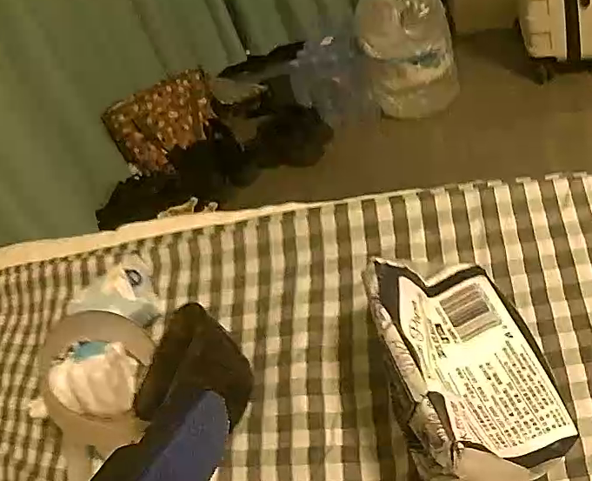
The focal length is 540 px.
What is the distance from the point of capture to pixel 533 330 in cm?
25.5

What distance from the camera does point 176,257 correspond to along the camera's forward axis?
1.261 feet

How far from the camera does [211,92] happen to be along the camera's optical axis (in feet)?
5.671

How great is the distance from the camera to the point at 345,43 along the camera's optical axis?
1437 mm

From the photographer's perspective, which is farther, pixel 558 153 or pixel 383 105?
pixel 383 105

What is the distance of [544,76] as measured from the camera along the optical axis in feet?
4.433

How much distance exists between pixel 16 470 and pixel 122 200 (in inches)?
48.90

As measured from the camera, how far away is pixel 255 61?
2061mm

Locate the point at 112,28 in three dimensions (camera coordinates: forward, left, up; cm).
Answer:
(149.5, 59.8, 62.6)

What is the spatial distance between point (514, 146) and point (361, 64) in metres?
0.479

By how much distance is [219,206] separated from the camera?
56.83 inches

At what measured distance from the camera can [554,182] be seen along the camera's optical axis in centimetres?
29.4

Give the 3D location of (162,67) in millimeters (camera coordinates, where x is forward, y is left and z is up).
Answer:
(1736, 483, 573)

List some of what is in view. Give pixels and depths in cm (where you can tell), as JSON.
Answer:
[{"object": "snack bag", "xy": [475, 384], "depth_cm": 21.9}, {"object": "tape roll", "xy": [96, 376], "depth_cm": 29.7}, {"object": "water jug", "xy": [405, 36]}]

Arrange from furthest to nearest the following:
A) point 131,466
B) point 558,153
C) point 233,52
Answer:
point 233,52 → point 558,153 → point 131,466

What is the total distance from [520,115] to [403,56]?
353 mm

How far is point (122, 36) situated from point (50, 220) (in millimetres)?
647

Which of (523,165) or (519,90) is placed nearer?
(523,165)
